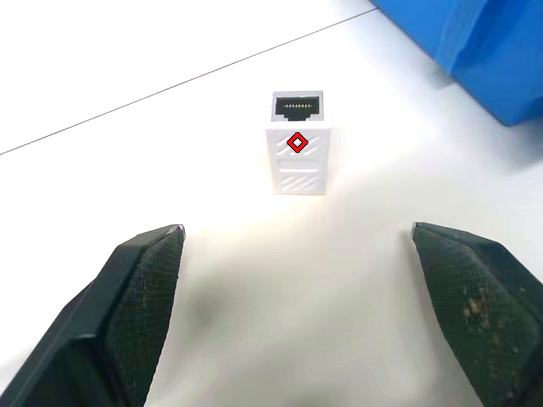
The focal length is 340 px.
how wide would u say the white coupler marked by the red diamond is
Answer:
Around 0.019 m
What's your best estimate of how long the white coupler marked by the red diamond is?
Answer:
Around 0.038 m
